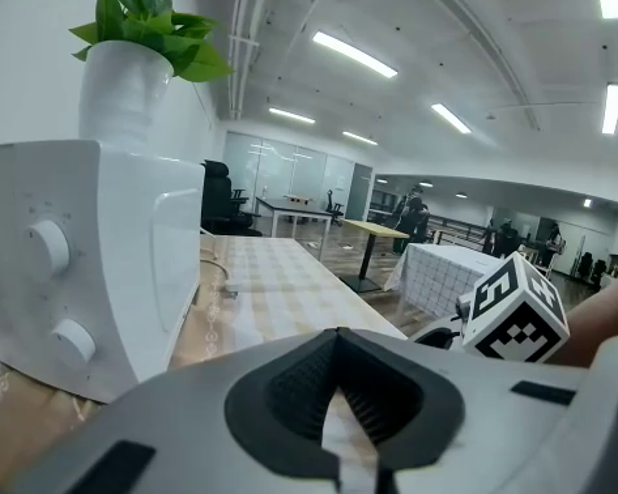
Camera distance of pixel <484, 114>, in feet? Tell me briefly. The distance between the lens and pixel <484, 114> is 8.7 feet.
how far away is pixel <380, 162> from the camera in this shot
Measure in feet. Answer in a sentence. As far as I can tell, pixel <380, 162> is 17.9 feet from the camera.
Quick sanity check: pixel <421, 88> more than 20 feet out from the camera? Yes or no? No
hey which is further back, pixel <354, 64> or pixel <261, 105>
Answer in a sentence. Given pixel <354, 64> and pixel <261, 105>, the farther one from the lens is pixel <261, 105>.
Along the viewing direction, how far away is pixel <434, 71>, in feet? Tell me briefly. The camera is separated from pixel <434, 71> by 7.3 feet.
